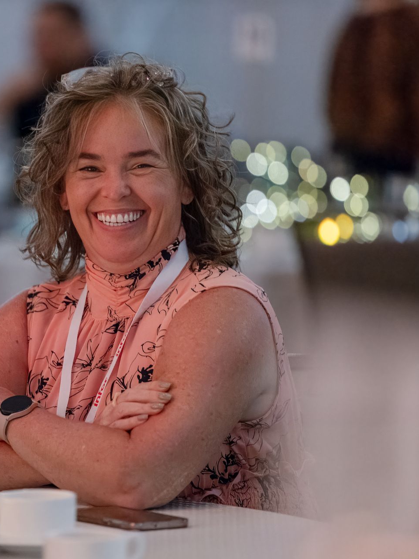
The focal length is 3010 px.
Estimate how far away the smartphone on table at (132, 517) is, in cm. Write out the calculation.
Edge pixels: (76, 512), (187, 526)
True size: about 12.4 cm
Size in the image = sqrt((187 - 76)^2 + (526 - 512)^2) = 112 px
Distance from the camera = focal length * true size / size in the image = 3010 * 12.4 / 112 = 333.2 cm
